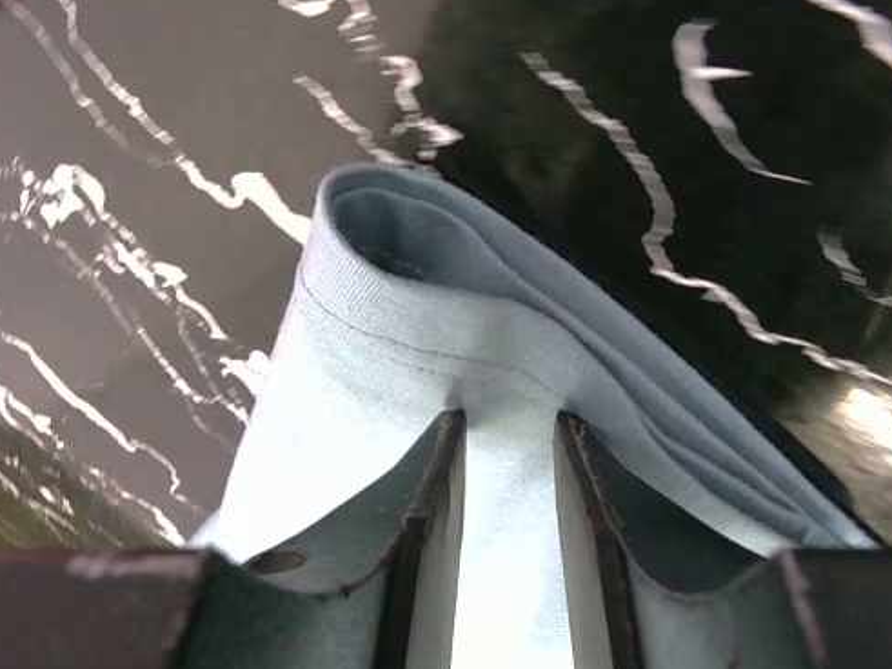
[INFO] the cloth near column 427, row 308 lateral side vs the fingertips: left
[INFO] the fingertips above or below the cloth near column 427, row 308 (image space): below
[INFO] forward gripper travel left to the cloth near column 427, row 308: 1.5 cm
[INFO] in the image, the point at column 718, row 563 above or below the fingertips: below
